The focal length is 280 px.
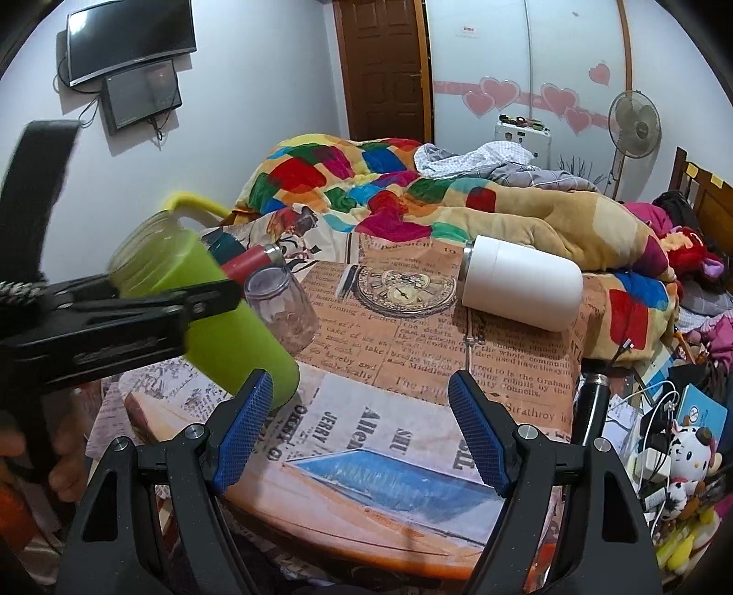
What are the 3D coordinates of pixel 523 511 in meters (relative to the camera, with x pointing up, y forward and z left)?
(-0.050, 0.045, -0.040)

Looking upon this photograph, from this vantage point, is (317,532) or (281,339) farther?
(281,339)

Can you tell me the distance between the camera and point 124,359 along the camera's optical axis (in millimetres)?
76

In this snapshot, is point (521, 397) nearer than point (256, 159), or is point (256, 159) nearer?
point (521, 397)

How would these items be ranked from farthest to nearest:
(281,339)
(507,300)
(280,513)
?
(281,339), (507,300), (280,513)

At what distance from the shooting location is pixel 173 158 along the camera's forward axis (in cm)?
106.8

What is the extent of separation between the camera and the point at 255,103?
4.783ft

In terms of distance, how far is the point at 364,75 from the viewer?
206.4 centimetres

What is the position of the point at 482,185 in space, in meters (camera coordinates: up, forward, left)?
(0.319, 0.667, -0.337)

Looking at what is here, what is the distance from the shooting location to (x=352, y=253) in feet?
1.905

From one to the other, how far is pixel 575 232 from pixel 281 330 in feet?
1.981

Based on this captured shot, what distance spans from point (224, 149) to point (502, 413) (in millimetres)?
1799

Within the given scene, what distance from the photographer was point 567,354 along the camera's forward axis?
0.251m

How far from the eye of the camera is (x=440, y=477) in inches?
7.82

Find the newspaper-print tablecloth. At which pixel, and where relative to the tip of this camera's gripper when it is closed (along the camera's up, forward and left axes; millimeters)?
(412, 366), offset (-29, 151, -55)

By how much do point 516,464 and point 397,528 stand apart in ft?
0.569

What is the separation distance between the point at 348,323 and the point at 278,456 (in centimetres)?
17.0

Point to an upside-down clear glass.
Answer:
[282, 307]

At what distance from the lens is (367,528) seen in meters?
0.176

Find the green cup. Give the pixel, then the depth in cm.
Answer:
(243, 343), 17.4 cm
